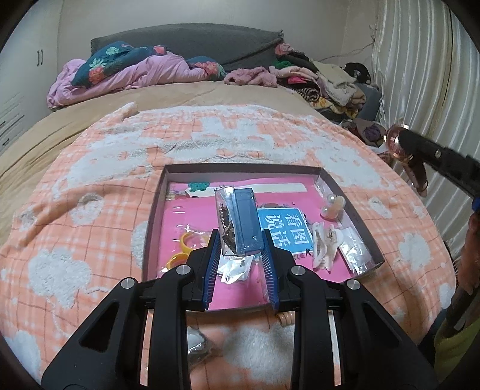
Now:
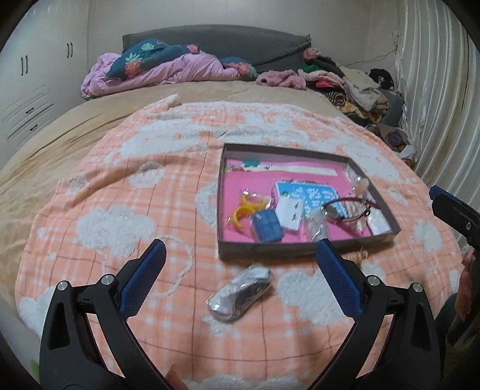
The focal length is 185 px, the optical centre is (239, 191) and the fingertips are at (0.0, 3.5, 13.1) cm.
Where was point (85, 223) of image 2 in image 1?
[34, 267]
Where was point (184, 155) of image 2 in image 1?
[123, 182]
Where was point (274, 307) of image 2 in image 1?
[220, 369]
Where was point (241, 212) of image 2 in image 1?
[178, 259]
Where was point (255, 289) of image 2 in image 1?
[190, 360]
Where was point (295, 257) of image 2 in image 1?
[244, 314]
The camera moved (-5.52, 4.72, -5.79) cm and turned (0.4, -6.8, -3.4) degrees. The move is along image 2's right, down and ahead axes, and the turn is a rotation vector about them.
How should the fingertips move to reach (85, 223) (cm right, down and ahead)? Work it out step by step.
Match in image 1: (34, 267)
Lens distortion: too large to triangulate
Depth by eye ≈ 21.8 cm
Right of the camera ≈ -24.8 cm
Down from the camera ≈ 5.2 cm
Offset = (right, down, depth) − fingertips = (-24.8, 5.2, 21.8) − (0.0, 3.5, 13.1) = (-24.8, 1.7, 8.7) cm
Would the fingertips close on that exact spot? no
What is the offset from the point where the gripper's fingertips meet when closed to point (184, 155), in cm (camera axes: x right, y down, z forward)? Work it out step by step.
Match in image 1: (123, 182)
Lens distortion: too large to triangulate
Depth by eye ≈ 35.1 cm
Right of the camera ≈ -10.8 cm
Down from the camera ≈ -7.1 cm
Offset = (right, down, depth) − fingertips = (-10.8, -7.1, 35.1) − (0.0, 3.5, 13.1) = (-10.8, -10.6, 22.0) cm
Would the fingertips close on that exact spot? no
